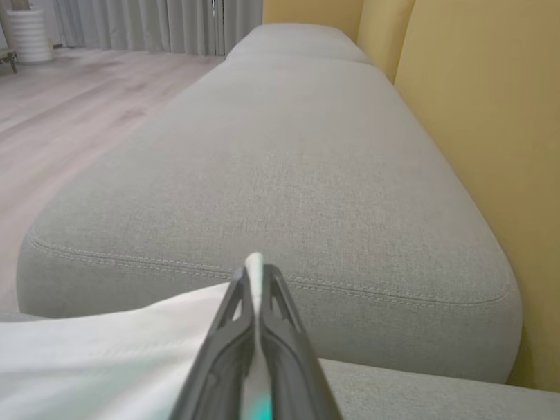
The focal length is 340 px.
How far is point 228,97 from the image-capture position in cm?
69.0

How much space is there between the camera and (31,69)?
2.47 metres

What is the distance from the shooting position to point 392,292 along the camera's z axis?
31.6cm

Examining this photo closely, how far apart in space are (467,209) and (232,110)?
15.85 inches

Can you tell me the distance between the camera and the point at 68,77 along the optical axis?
228.9cm

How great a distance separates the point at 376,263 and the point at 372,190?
0.378ft

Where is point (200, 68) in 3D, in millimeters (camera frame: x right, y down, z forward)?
(-618, -1088, 2722)

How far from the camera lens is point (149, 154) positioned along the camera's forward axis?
466 millimetres

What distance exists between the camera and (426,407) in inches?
7.56

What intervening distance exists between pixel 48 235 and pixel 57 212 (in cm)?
3.5

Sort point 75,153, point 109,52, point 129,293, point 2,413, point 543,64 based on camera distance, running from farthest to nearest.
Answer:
1. point 109,52
2. point 75,153
3. point 543,64
4. point 129,293
5. point 2,413

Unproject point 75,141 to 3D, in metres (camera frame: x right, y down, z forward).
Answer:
(-0.852, -0.287, 1.392)

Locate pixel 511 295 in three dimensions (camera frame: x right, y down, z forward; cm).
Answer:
(22.8, 8.5, 34.2)

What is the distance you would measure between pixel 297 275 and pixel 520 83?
41.0 cm

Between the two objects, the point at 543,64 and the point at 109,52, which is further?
the point at 109,52

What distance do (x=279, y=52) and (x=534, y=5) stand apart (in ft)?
2.78

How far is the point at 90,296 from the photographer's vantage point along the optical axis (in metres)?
0.33

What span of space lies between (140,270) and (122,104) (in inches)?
70.99

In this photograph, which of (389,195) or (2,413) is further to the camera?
(389,195)

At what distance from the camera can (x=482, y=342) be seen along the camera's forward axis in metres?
0.32

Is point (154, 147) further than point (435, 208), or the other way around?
point (154, 147)

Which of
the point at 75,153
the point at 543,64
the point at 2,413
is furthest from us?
the point at 75,153

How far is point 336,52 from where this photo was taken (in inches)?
52.87
